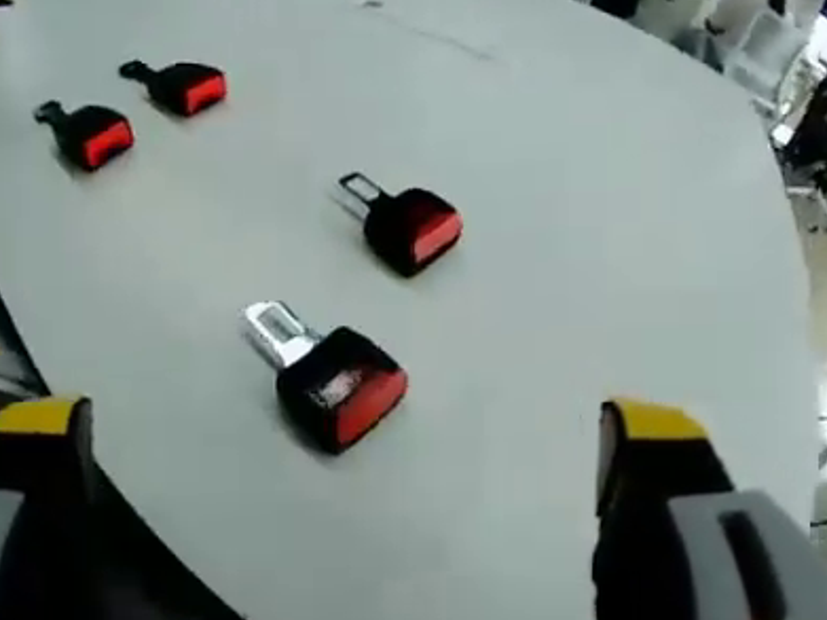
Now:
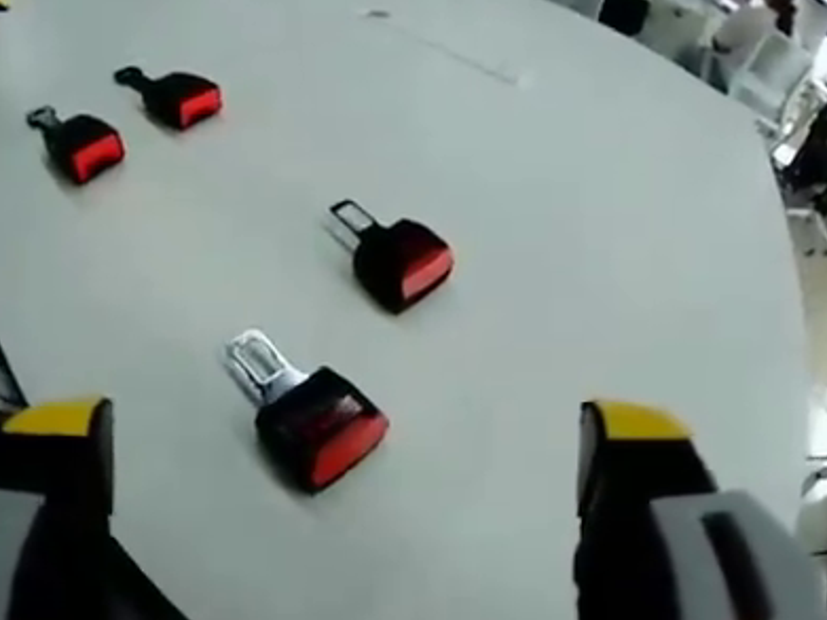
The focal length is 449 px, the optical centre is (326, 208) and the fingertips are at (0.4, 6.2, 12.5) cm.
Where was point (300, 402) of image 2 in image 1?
[319, 364]
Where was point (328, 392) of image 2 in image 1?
[347, 352]
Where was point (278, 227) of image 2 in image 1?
[284, 205]
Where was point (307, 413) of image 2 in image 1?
[327, 374]
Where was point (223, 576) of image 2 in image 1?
[247, 542]
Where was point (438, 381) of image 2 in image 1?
[452, 342]
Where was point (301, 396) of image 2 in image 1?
[320, 358]
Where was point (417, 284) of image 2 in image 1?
[428, 248]
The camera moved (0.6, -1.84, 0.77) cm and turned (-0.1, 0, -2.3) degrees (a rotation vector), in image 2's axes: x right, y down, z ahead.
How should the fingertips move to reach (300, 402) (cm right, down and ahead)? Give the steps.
Same point in image 1: (319, 364)
Lens distortion: too large to triangulate
Estimated depth ≈ 19.3 cm
Right of the camera ≈ -1.2 cm
Down from the camera ≈ 9.0 cm
From the fingertips = (right, down, depth) − fingertips = (-1.2, 9.0, 19.3) − (0.4, 6.2, 12.5) = (-1.6, 2.8, 6.8) cm
Would closing now pinch that exact spot? no
